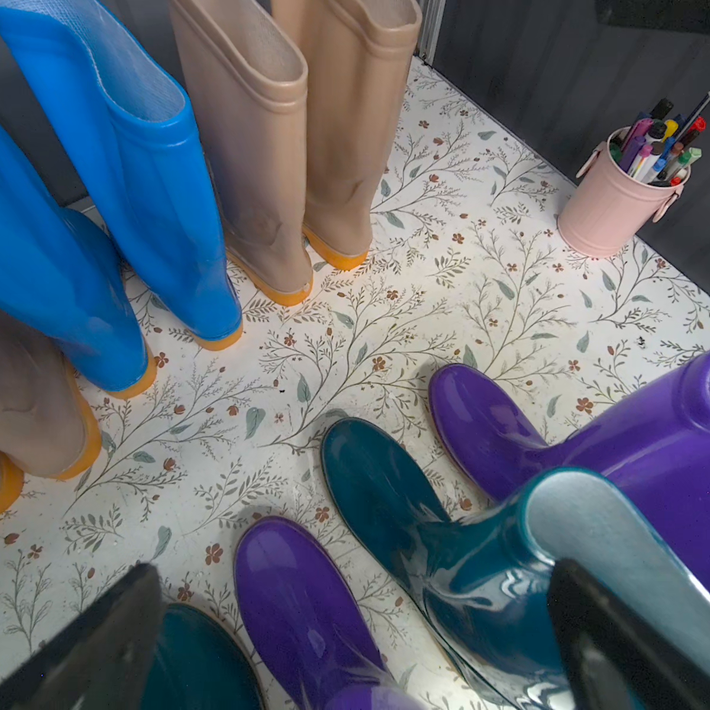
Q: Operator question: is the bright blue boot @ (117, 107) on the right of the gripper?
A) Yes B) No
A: B
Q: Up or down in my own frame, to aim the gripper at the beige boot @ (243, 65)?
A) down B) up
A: B
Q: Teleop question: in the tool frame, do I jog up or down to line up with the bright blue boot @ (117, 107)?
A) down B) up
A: B
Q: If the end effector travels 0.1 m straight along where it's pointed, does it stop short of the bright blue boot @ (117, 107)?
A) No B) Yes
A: B
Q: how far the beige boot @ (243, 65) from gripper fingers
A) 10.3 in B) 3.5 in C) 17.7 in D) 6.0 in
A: A
